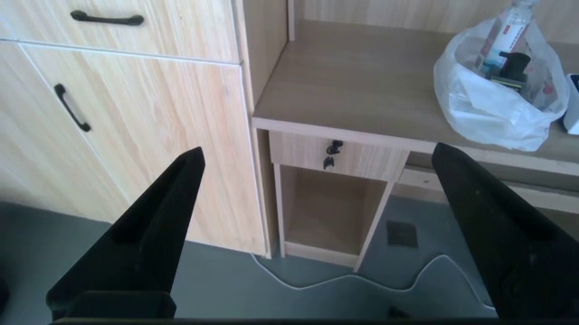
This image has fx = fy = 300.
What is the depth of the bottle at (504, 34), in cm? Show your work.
Actual size ≈ 4.4 cm
Endpoints: (493, 27), (516, 41)
Size in the image = √((516 - 493)² + (41 - 27)²) = 27 px
Depth = focal length × actual size / size in the image = 300 × 4.4 / 27 = 48.9 cm
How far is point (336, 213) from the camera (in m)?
0.958
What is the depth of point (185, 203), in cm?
11.2
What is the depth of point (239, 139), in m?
0.574
